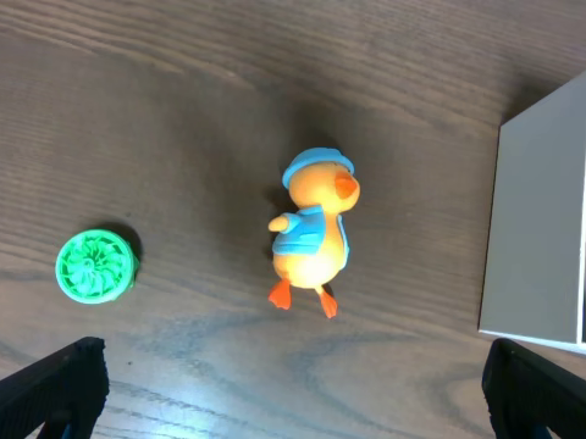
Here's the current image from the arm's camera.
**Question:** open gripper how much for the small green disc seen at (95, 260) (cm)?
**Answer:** About 5.3 cm.

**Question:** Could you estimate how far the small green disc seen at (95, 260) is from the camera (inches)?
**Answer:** The depth is 10.9 in.

